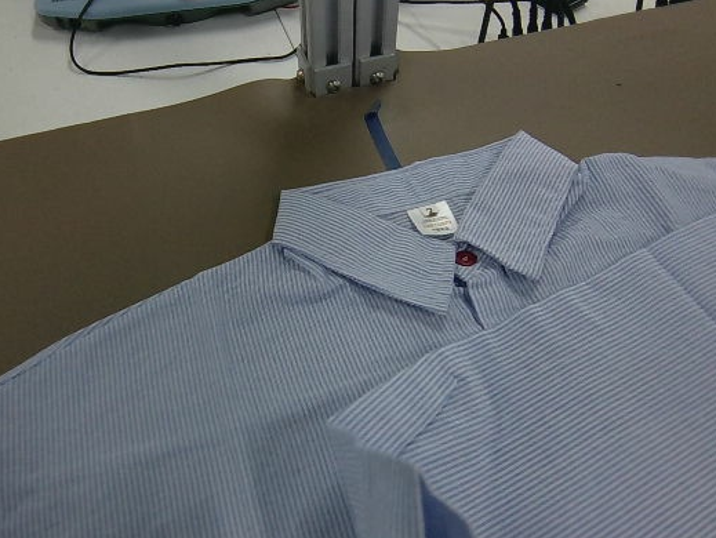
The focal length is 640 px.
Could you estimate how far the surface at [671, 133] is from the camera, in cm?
43.9 cm
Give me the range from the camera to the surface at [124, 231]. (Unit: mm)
378 mm
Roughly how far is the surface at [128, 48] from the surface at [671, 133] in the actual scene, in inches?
20.9 in
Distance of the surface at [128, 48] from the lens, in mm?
669 mm
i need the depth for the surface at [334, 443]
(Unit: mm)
299 mm
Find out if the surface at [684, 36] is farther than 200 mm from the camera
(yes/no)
yes
